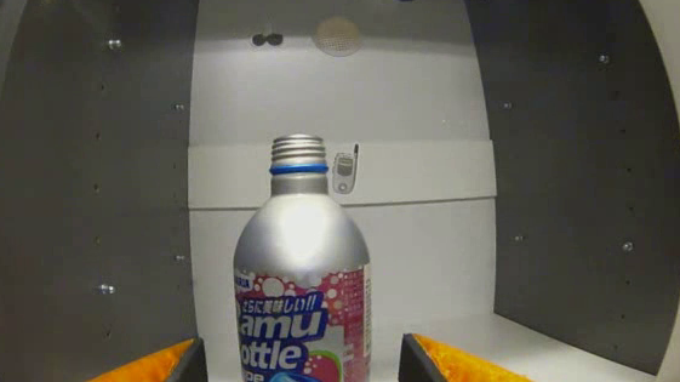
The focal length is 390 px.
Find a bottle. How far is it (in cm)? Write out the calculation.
Pixel: (301, 251)
Edges: (236, 304), (369, 304)
Size in pixels = 369 - 236 = 133 px
True size ≈ 5.4 cm
Distance = focal length · true size / size in pixels = 390 · 5.4 / 133 = 15.8 cm
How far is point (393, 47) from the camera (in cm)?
40.2
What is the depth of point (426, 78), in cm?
39.8
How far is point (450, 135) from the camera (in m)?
0.388
